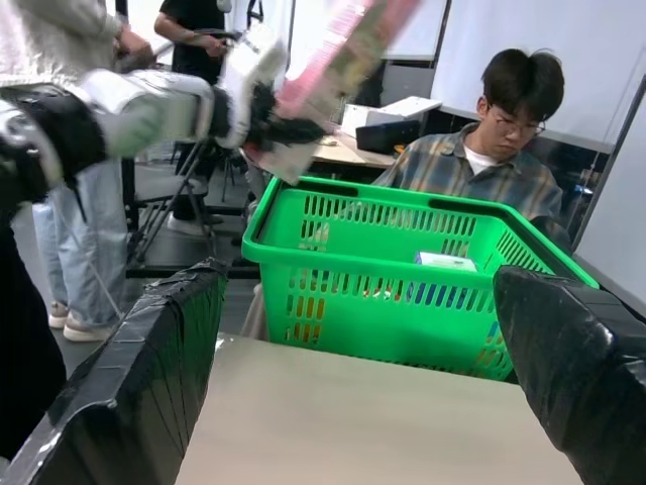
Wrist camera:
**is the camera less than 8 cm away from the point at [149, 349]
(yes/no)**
Yes

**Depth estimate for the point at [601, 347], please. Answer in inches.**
2.5 in

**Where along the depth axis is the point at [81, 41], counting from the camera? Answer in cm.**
101.2 cm

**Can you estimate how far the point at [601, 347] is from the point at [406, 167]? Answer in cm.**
102.4 cm

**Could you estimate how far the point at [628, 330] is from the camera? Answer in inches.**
2.5 in

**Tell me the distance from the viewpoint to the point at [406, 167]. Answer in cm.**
104.6 cm

